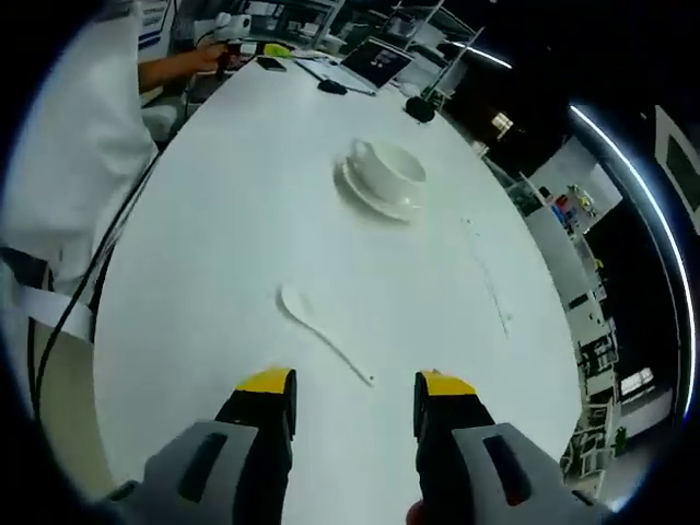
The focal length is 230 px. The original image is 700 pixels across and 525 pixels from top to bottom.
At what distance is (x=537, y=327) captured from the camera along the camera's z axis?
16.61 inches

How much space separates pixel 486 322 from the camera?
330 millimetres

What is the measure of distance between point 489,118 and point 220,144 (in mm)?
5810

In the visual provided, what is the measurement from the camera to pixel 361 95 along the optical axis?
27.01 inches

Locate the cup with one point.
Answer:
(394, 166)

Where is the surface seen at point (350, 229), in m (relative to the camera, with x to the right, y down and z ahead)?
(-0.005, -0.045, 0.295)

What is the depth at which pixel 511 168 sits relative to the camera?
4.256m

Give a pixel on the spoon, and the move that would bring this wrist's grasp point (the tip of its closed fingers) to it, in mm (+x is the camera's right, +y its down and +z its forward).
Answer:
(296, 304), offset (-65, -17, 84)

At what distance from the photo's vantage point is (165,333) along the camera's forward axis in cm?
14.0

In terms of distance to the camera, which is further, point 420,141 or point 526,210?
point 526,210

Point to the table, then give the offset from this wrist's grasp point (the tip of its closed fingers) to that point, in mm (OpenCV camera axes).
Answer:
[219, 219], offset (-157, -104, 89)

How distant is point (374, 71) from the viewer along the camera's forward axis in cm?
71.8

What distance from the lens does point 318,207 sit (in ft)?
0.953

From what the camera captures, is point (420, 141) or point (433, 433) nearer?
point (433, 433)

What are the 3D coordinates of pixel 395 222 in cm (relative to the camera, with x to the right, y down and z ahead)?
(6.3, -6.3, 34.5)

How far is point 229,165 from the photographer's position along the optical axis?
25.8 centimetres

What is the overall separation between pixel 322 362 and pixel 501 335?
0.323 metres

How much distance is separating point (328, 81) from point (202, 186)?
0.582 metres

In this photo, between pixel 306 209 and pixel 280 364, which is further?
pixel 306 209

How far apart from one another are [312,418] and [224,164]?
0.315 metres
